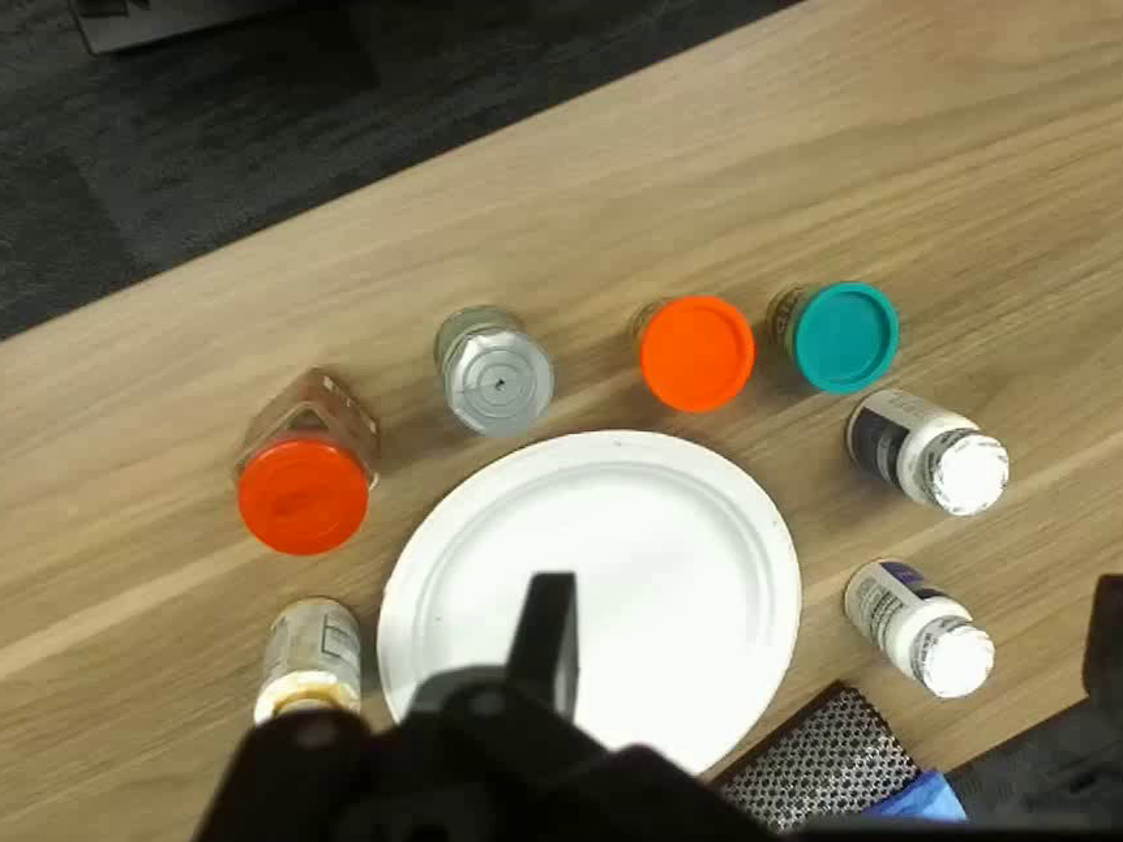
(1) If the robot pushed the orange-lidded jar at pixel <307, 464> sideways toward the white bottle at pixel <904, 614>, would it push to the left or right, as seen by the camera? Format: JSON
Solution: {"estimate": "right"}
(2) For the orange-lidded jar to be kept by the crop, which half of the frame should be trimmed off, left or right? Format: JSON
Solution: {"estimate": "right"}
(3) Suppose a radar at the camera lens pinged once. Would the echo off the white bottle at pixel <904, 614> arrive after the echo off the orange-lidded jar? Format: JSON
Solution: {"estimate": "yes"}
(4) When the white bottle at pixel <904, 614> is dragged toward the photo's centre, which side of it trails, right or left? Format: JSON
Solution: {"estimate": "right"}
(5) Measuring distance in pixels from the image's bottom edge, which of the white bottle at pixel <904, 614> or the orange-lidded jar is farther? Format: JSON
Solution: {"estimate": "the orange-lidded jar"}
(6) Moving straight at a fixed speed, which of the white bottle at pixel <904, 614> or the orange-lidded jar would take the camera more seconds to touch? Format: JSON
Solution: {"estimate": "the white bottle"}
